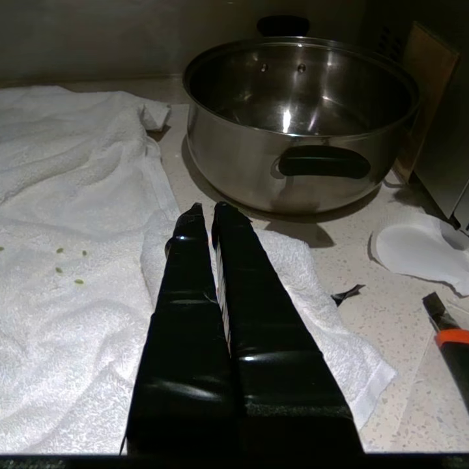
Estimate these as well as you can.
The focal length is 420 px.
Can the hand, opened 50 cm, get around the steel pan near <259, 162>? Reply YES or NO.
YES
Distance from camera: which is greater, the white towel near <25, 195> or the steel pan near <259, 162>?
the white towel
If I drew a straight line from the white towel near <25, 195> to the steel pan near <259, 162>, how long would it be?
~25.4 cm
